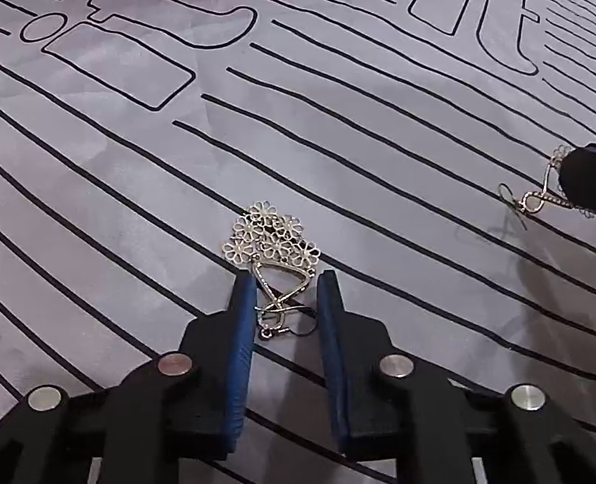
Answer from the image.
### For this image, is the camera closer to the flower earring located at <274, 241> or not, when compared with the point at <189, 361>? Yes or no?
No.

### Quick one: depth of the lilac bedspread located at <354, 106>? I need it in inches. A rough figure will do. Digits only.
7

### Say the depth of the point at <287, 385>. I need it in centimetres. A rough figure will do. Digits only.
12

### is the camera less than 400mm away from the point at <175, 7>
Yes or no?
Yes.

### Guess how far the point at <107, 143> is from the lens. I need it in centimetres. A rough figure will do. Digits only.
15

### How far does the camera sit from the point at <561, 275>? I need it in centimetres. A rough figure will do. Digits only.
15

